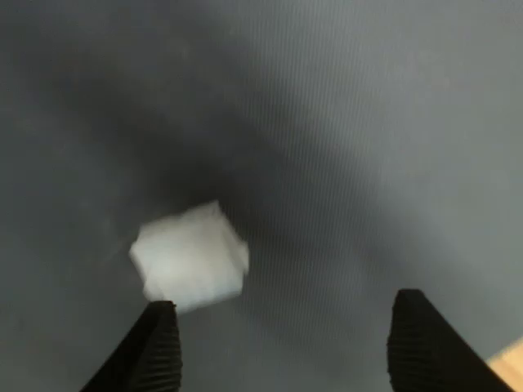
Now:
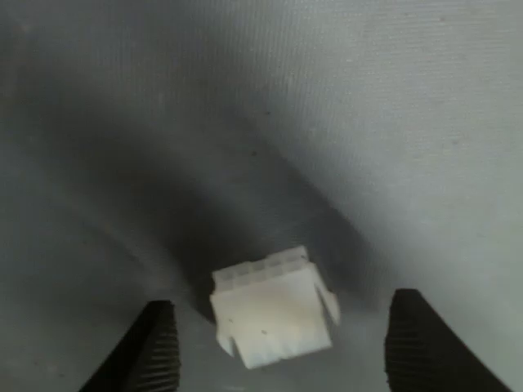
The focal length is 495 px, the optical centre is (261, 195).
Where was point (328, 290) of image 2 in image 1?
[240, 239]
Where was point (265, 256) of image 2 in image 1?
[185, 210]
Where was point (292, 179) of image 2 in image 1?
[199, 141]
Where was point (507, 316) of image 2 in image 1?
[411, 266]
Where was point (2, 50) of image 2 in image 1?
out of view
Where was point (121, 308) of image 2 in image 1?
[65, 261]
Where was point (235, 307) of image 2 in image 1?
[155, 255]
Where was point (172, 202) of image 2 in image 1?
[96, 165]
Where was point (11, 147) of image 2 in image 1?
out of view
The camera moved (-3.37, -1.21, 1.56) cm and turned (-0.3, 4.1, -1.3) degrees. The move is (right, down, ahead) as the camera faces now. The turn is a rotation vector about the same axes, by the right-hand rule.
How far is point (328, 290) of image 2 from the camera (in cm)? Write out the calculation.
Match in image 1: (240, 239)
Lens distortion: small
Without the rotation = (240, 239) rotated by (0.3, -4.1, 1.3) degrees = (203, 236)
Parallax in x = 203 - 328 = -125 px
Pixels from centre = 203 - 261 = -58 px
Depth = (focal length · move right - pixels from centre · move ahead) / parallax = (495 · (-3.37) - (-58) · 1.56) / (-125) = (-1668.15 - (-90.48)) / (-125) = -1577.67 / (-125) = 12.6 cm
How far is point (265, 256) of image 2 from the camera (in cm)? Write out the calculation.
Match in image 1: (185, 210)
Lens distortion: small
Without the rotation = (185, 210) rotated by (0.3, -4.1, 1.3) degrees = (148, 205)
Parallax in x = 148 - 265 = -117 px
Pixels from centre = 148 - 261 = -113 px
Depth = (focal length · move right - pixels from centre · move ahead) / parallax = (495 · (-3.37) - (-113) · 1.56) / (-117) = (-1668.15 - (-176.28)) / (-117) = -1491.87 / (-117) = 12.8 cm
